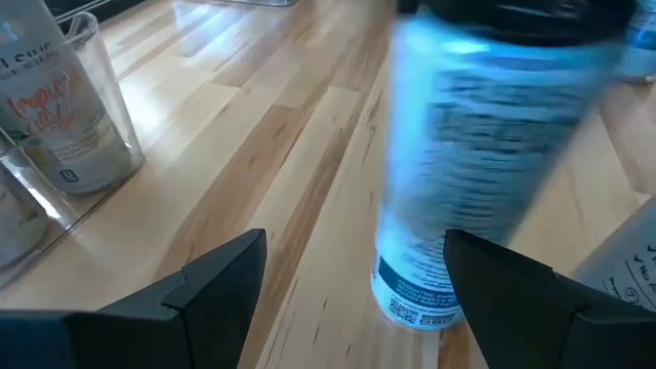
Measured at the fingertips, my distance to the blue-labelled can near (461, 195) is 4 centimeters.
